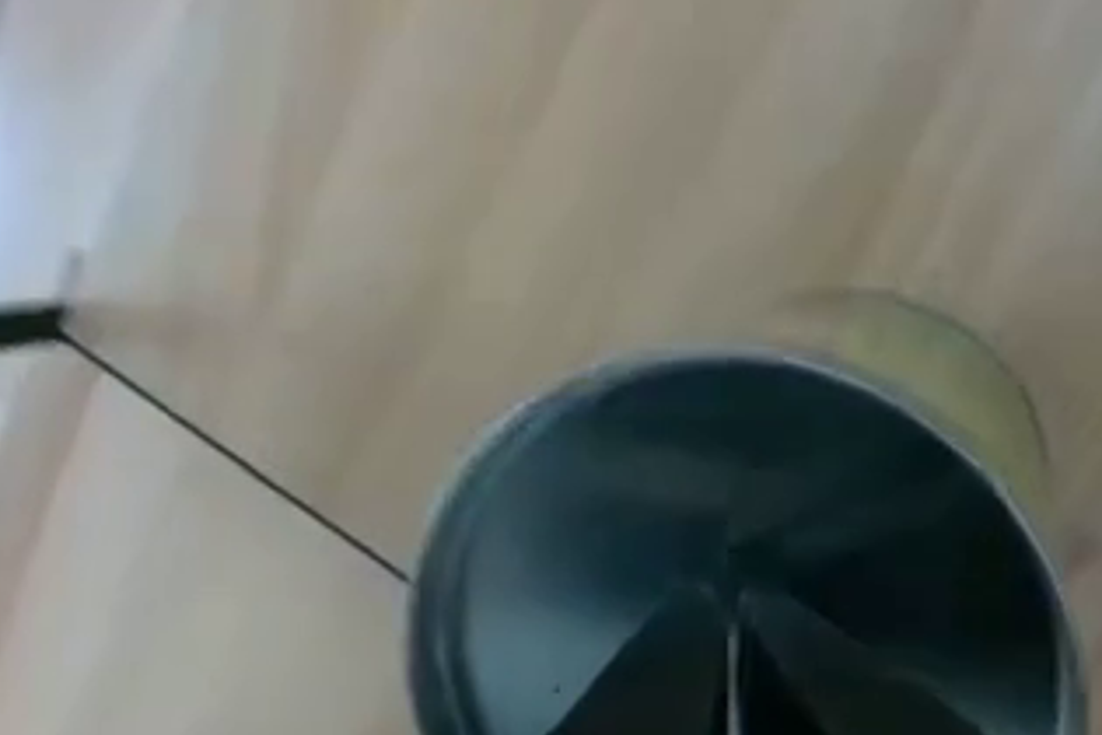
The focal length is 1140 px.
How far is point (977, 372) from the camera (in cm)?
16.3
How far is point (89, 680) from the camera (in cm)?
32.3
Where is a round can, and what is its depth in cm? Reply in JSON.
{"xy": [806, 456], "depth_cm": 11.0}
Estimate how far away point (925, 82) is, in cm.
18.8
